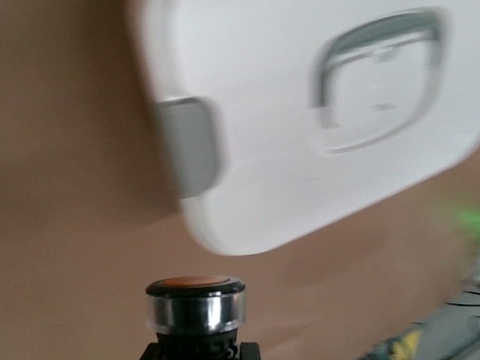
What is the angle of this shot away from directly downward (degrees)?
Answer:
40
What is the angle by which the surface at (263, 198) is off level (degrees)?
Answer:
1
